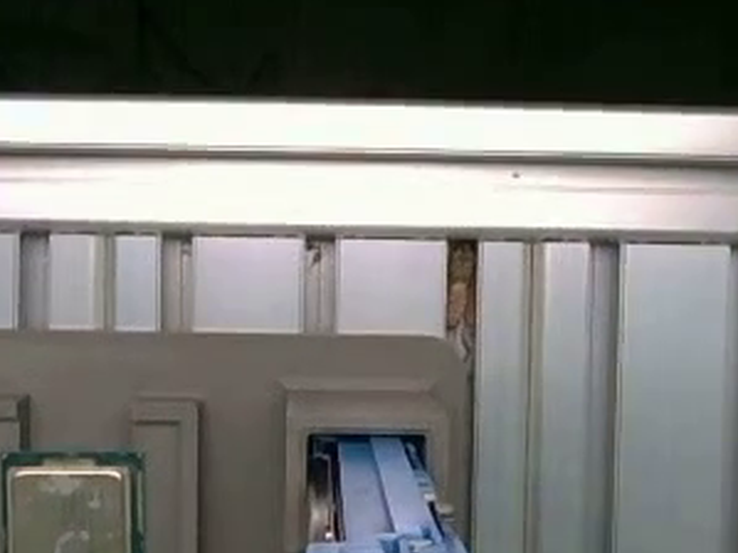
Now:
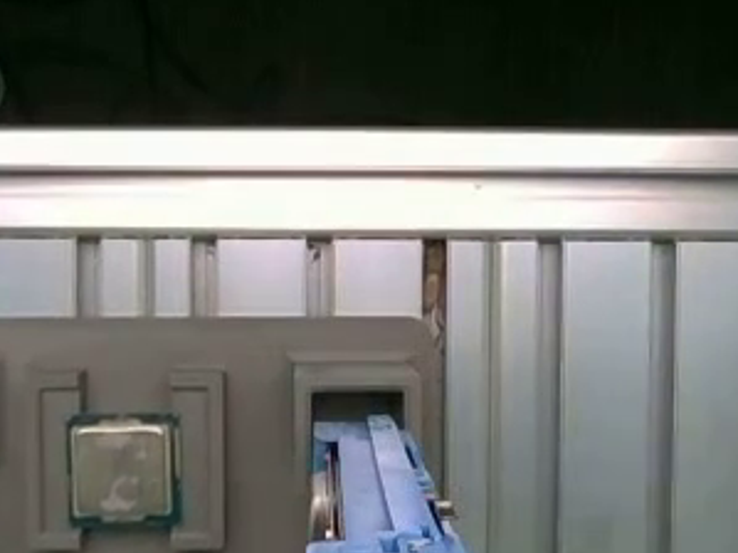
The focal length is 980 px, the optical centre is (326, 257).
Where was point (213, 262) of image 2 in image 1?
[189, 266]
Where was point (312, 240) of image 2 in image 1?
[311, 239]
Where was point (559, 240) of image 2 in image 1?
[616, 243]
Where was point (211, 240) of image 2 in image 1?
[186, 238]
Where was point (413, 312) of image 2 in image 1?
[434, 330]
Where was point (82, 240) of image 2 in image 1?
[27, 236]
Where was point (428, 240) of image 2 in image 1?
[454, 241]
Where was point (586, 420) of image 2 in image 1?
[645, 465]
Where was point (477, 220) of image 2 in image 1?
[514, 217]
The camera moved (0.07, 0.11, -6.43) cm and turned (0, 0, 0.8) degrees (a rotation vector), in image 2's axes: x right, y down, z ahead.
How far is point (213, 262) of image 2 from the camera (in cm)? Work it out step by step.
Match in image 1: (189, 266)
Lens distortion: small
With the camera's turn undone = (189, 266) rotated by (0, 0, -0.8) degrees = (189, 268)
Parallax in x = 189 - 213 = -24 px
Pixels from centre = 189 - 326 = -137 px
Depth = (focal length * move right - pixels from centre * move ahead) / parallax = (980 * 0.07 - (-137) * (-6.43)) / (-24) = (68.6 - 880.91) / (-24) = -812.31 / (-24) = 33.8 cm
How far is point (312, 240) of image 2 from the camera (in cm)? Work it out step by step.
Match in image 1: (311, 239)
Lens distortion: small
With the camera's turn undone = (311, 239) rotated by (0, 0, -0.8) degrees = (311, 239)
Parallax in x = 311 - 312 = -1 px, too small to triangulate
Depth by eye ≈ 34.0 cm
